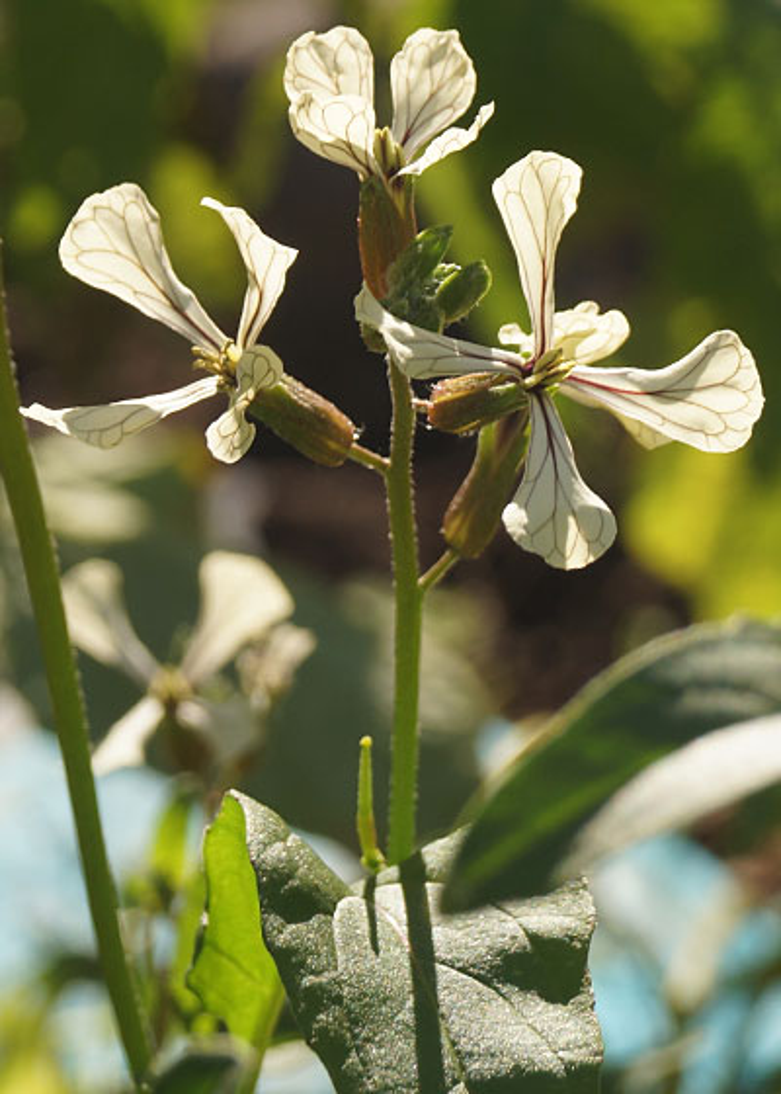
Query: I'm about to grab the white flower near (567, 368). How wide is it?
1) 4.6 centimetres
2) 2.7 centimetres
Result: 2
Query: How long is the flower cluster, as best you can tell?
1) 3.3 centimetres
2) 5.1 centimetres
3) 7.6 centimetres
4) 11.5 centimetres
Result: 2
